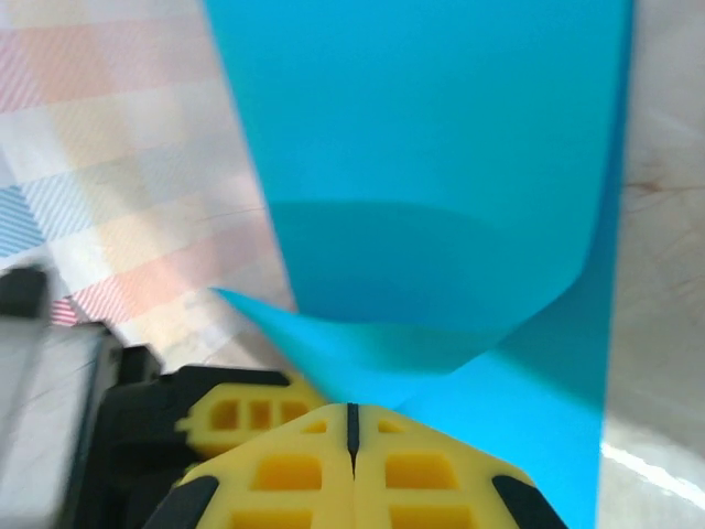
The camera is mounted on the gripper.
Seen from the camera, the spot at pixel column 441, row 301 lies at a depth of 10cm.
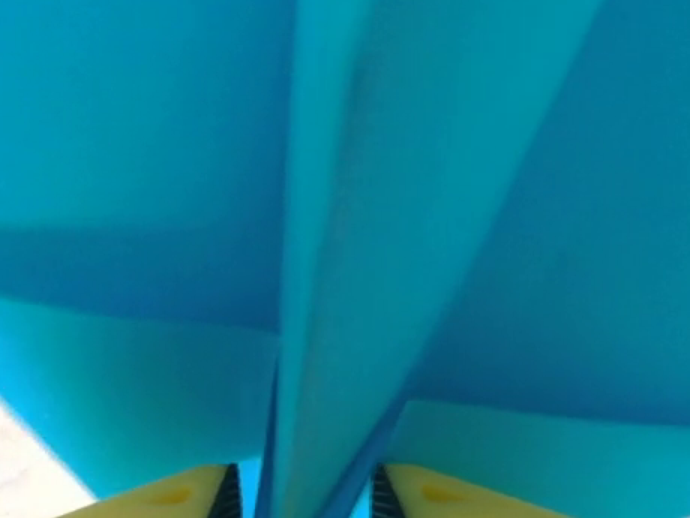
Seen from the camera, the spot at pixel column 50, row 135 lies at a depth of 8cm.
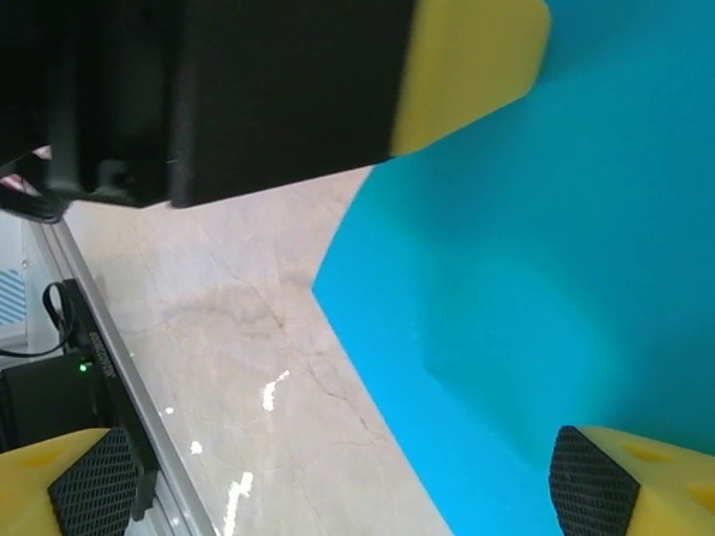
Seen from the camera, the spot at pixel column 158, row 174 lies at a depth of 9cm.
